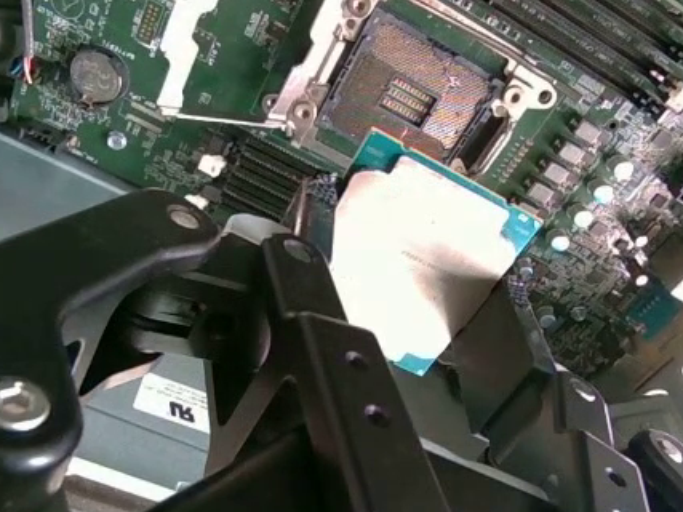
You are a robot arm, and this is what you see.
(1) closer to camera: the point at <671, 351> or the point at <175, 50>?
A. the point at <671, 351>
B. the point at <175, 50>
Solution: B.
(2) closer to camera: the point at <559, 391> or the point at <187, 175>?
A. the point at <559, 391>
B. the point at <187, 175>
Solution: A.
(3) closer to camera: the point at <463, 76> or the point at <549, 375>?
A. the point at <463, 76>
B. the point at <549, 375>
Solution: B.
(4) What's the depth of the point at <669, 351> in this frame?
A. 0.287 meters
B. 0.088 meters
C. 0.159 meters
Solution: A.
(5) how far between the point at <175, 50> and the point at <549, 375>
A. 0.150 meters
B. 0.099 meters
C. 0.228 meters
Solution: A.
